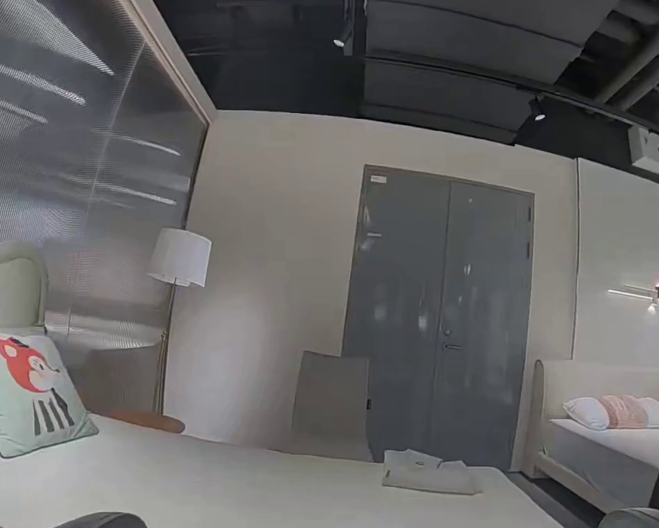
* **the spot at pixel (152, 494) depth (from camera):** 0.79 metres.
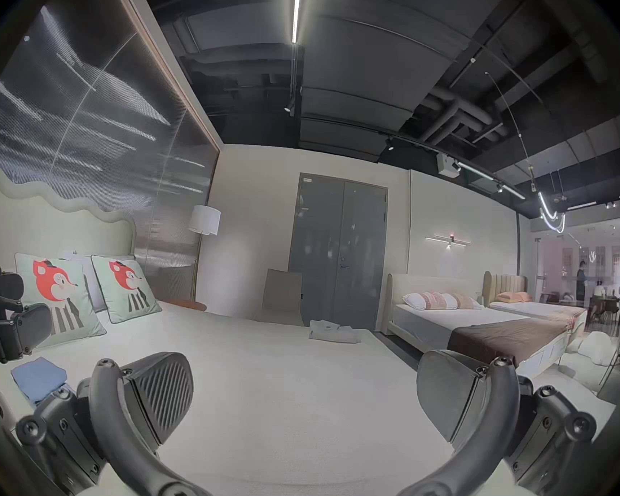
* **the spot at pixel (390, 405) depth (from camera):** 0.50 metres.
